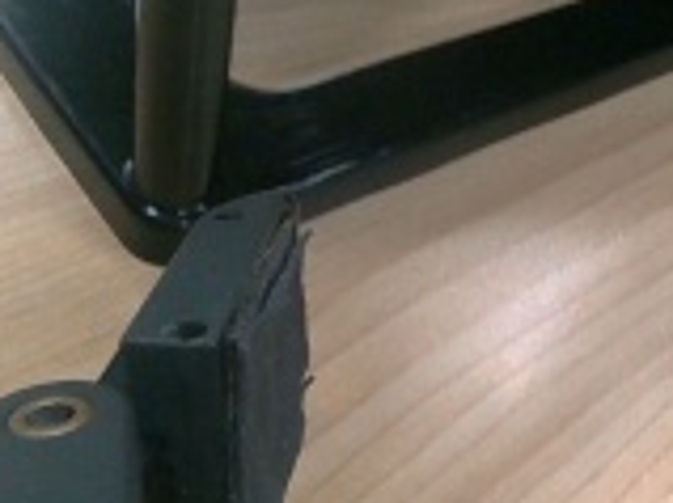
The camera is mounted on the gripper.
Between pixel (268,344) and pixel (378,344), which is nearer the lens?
pixel (268,344)

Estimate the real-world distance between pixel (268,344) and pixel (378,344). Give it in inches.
approximately 4.0 inches

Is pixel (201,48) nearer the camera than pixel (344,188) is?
yes

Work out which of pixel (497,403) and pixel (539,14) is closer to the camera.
pixel (497,403)

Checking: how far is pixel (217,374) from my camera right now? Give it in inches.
approximately 3.1 inches

